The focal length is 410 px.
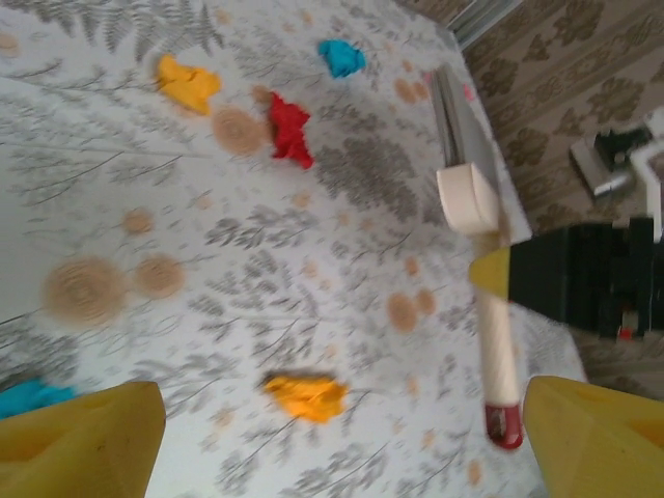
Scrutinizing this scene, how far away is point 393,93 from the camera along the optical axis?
20.15 inches

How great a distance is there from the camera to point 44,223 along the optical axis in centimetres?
22.7

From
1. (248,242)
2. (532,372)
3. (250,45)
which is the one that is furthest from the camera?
(532,372)

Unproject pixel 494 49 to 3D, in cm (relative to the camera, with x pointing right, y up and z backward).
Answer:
(28.6, 36.2, -72.3)

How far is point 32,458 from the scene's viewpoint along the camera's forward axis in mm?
63

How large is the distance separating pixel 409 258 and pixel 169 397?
0.264 meters

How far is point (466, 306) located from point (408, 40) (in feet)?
1.292

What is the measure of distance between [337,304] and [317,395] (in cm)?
8.2

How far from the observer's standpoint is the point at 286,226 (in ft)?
1.096

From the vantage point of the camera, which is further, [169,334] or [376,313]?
[376,313]

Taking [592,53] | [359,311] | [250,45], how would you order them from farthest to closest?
[592,53]
[250,45]
[359,311]

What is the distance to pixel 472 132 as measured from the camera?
0.851 feet

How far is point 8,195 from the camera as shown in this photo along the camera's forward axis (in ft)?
0.725

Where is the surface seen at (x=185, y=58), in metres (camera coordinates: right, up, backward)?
(-0.123, 0.156, -0.327)

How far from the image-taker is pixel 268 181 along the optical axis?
338 mm

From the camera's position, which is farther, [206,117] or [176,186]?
[206,117]

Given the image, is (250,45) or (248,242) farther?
(250,45)

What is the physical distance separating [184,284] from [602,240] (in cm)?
25.4

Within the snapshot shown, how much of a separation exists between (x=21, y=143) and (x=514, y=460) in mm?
498

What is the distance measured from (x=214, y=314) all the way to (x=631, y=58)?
66.5 centimetres

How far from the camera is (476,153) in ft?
0.847

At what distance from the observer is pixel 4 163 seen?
22.5 centimetres

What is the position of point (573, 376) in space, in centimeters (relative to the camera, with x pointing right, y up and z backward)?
(33.2, -17.7, -55.9)
